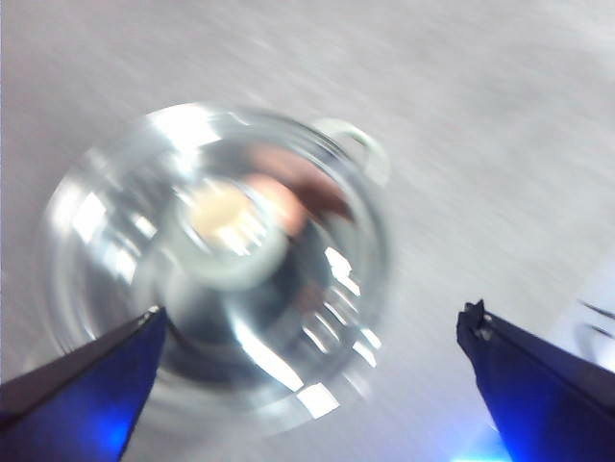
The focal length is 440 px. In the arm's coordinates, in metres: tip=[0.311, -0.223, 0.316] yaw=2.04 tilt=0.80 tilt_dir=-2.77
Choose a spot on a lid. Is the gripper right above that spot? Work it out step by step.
Lid: pixel (229, 217)
Where the gripper would land: (283, 398)
Gap right in the image ≈ -0.041 m
Gap up in the image ≈ 0.088 m
Image right, in the arm's axes = (cos(yaw), sin(yaw)) = (cos(2.04), sin(2.04)) = (-0.452, 0.892)
Image up, in the arm's axes = (-sin(yaw), cos(yaw)) = (-0.892, -0.452)
Move = gap right * image right + gap up * image up = -0.041 * (-0.452, 0.892) + 0.088 * (-0.892, -0.452) = (-0.060, -0.076) m
Target = tip + move = (0.311, -0.223) + (-0.060, -0.076) = (0.251, -0.299) m
Length of the move = sqrt((-0.060)^2 + (-0.076)^2) = 0.097 m
Lined up (within 0.02 m)? 0.097 >= 0.02, so no
